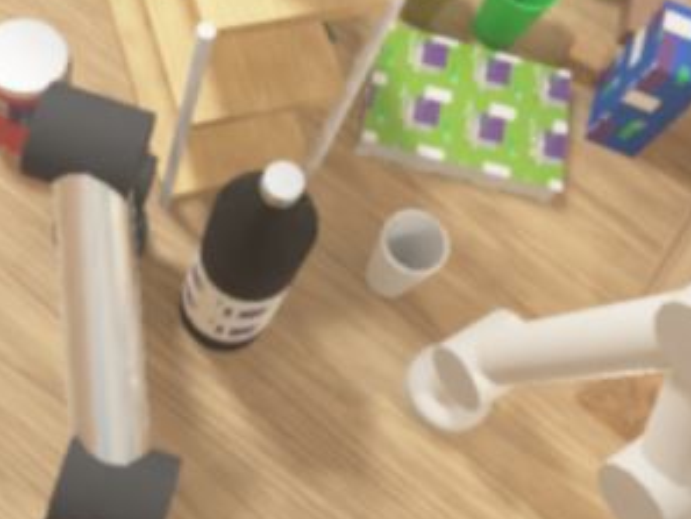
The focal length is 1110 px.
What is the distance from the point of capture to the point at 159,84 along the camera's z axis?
1148 millimetres

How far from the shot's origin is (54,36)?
101.0 cm

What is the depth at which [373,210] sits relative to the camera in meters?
1.176

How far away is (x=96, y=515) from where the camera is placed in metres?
0.722

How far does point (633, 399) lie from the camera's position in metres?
1.081

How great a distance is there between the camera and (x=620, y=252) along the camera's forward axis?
48.49 inches

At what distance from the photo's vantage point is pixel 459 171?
1.199 m
